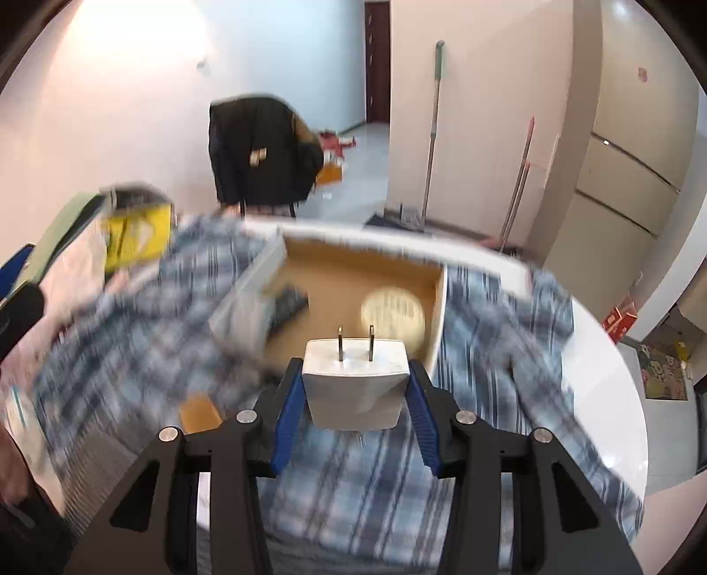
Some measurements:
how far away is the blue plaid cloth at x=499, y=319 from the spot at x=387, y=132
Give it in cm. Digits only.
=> 388.4
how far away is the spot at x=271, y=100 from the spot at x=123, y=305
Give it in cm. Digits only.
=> 126.8
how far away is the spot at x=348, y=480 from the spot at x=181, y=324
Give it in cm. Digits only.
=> 30.3
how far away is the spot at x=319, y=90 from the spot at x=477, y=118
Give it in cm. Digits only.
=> 221.9
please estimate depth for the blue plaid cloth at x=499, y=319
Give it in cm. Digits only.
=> 30.9
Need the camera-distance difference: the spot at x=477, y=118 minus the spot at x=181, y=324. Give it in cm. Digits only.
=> 74.4
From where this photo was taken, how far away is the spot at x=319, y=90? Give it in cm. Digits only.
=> 244.2
